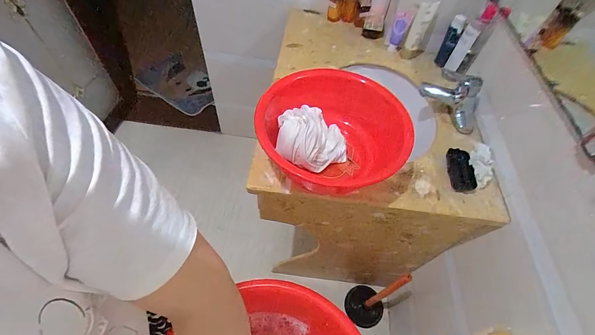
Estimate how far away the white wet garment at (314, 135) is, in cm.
63.9
